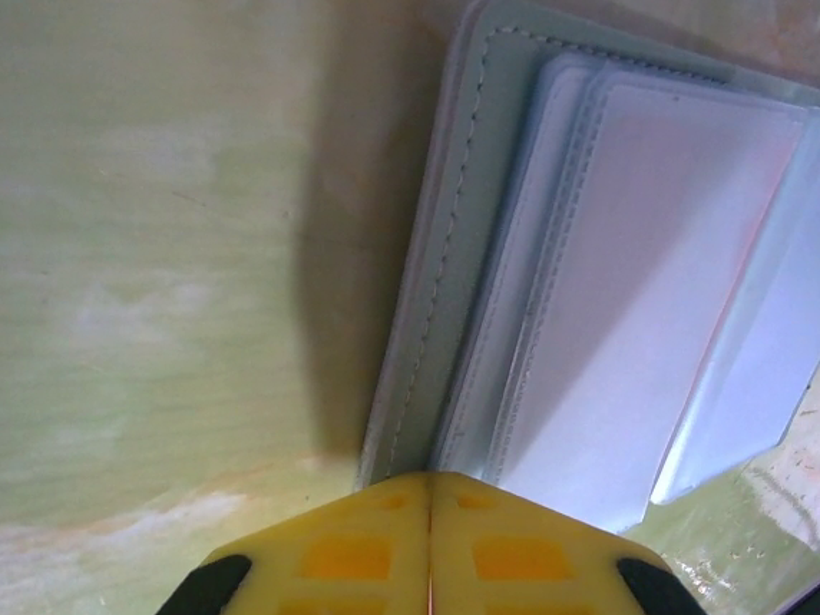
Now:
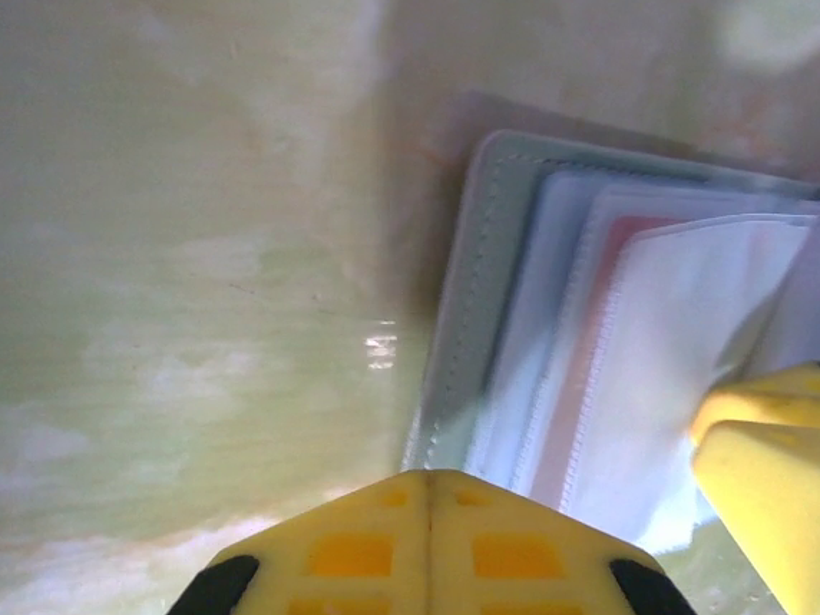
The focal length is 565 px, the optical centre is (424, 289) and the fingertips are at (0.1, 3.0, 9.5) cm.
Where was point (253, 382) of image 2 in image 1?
[208, 324]
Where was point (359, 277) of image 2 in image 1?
[342, 190]
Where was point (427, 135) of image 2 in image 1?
[427, 3]
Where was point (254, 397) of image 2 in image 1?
[210, 345]
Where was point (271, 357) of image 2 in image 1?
[232, 293]
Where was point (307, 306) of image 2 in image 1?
[276, 226]
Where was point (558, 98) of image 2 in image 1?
out of view
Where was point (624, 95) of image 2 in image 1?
out of view
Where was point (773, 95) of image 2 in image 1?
[810, 4]
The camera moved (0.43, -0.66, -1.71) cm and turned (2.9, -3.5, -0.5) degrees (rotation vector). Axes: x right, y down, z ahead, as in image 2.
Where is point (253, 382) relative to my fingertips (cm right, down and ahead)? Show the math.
Match in image 1: (208, 324)
Lens distortion: small
Corrected for the turn = (208, 324) rotated by (-2.9, 3.5, 0.5) degrees = (245, 350)
Parallax in y = 350 − 382 = -32 px
Pixels from centre = 350 − 289 = 61 px
Depth = (focal length × move down − pixels from centre × move ahead) / parallax = (565 × (-0.66) − 61 × (-1.71)) / (-32) = (-372.9 − (-104.31)) / (-32) = -268.59 / (-32) = 8.4 cm
Right of the camera = (x − centre x) × depth / focal length = (253 − 424) × 8.4 / 565 = -2.5 cm
Down from the camera = (y − centre y) × depth / focal length = (382 − 289) × 8.4 / 565 = 1.4 cm
Offset = (right, down, depth) − fingertips = (-2.5, 1.4, 8.4) − (0.1, 3.0, 9.5) = (-2.6, -1.6, -1.1) cm
If I closed now, would that point be between the fingertips? no
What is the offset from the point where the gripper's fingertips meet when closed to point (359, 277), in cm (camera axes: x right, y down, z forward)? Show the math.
Match in image 1: (342, 190)
Lens distortion: small
Corrected for the turn = (342, 190) rotated by (-2.9, 3.5, 0.5) degrees = (378, 219)
Parallax in y = 219 − 277 = -58 px
Pixels from centre = 219 − 289 = -70 px
Depth = (focal length × move down − pixels from centre × move ahead) / parallax = (565 × (-0.66) − (-70) × (-1.71)) / (-58) = (-372.9 − 119.7) / (-58) = -492.6 / (-58) = 8.5 cm
Right of the camera = (x − centre x) × depth / focal length = (359 − 424) × 8.5 / 565 = -1.0 cm
Down from the camera = (y − centre y) × depth / focal length = (277 − 289) × 8.5 / 565 = -0.2 cm
Offset = (right, down, depth) − fingertips = (-1.0, -0.2, 8.5) − (0.1, 3.0, 9.5) = (-1.1, -3.2, -1.0) cm
If I closed now, would that point be between the fingertips? no
